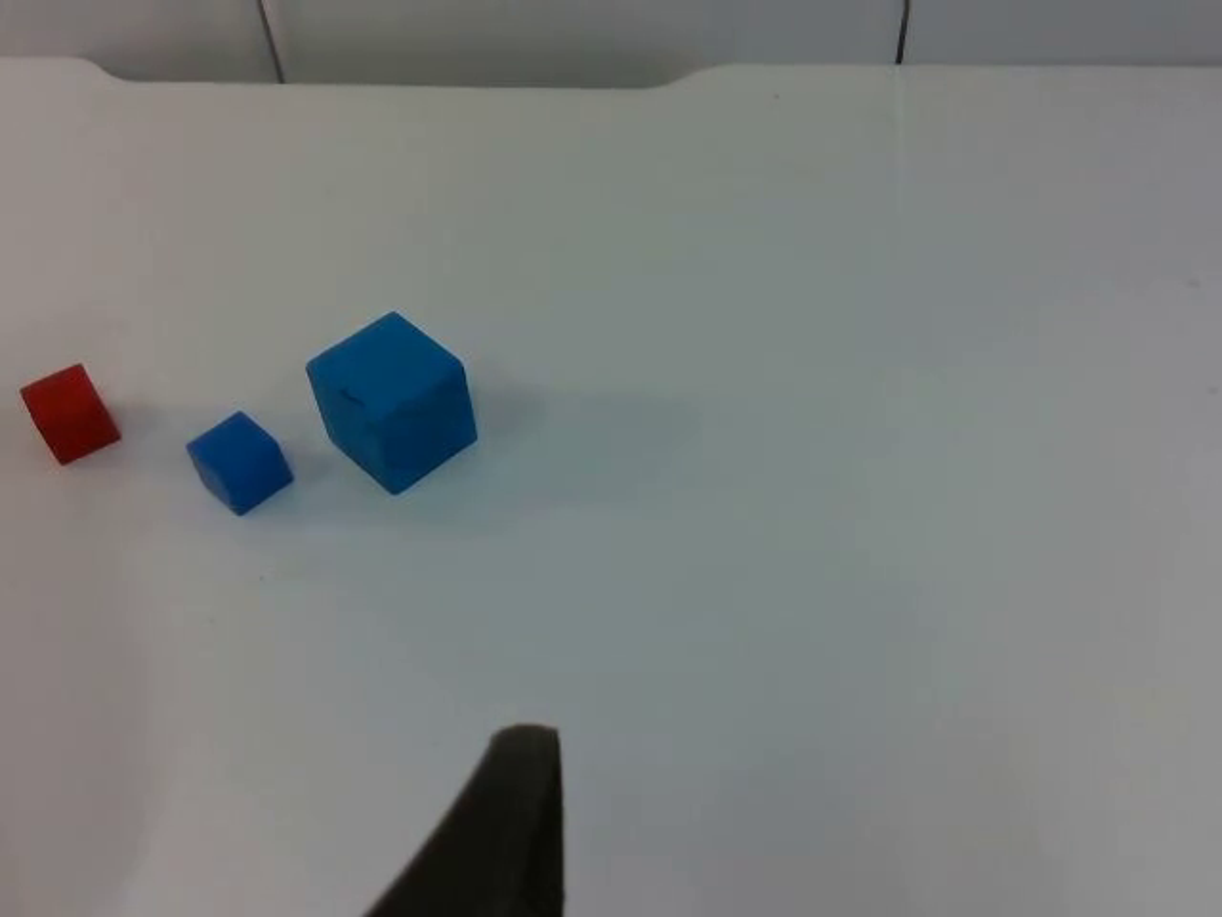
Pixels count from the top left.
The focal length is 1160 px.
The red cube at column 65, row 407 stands 2.7 cm high.
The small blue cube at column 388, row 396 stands 4.9 cm high.
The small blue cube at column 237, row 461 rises 2.8 cm from the tabletop.
